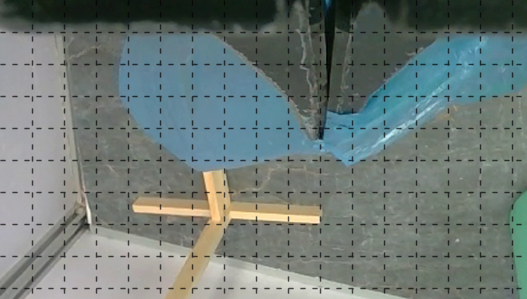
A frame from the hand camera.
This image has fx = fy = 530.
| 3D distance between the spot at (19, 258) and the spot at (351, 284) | 0.47 metres |
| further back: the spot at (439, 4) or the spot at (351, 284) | the spot at (351, 284) |
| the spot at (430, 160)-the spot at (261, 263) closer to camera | the spot at (430, 160) |
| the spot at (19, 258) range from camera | 0.76 metres |
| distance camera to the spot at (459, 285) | 0.72 metres |
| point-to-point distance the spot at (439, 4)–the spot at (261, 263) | 0.78 metres |
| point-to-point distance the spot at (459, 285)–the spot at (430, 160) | 0.21 metres |
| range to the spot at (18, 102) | 0.70 metres |
